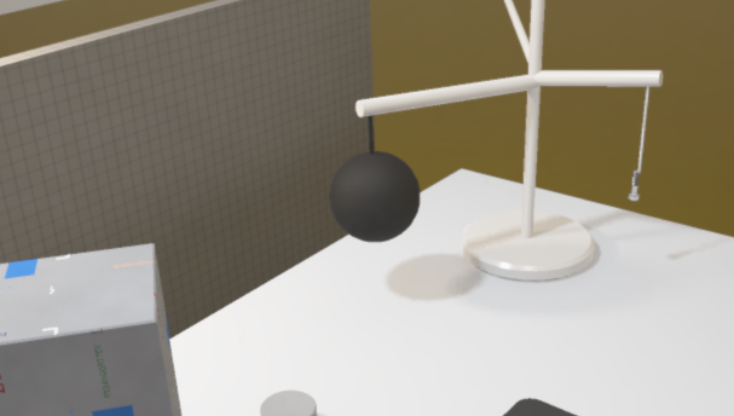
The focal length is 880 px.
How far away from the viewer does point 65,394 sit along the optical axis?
0.345 m

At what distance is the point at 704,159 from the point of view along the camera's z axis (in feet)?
8.296

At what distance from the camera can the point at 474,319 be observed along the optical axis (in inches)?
25.44

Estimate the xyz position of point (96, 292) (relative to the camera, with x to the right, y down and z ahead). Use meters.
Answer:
(-0.114, 0.035, 0.362)

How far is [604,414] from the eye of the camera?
546 mm

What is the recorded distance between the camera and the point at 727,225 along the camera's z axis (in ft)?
7.069

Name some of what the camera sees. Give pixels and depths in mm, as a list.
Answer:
- ball [375, 196]: 608 mm

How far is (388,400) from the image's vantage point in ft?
1.848

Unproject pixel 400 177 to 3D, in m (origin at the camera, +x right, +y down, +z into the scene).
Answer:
(0.024, -0.022, 0.617)

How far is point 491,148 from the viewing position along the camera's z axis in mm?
2668

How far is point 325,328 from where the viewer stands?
2.107ft
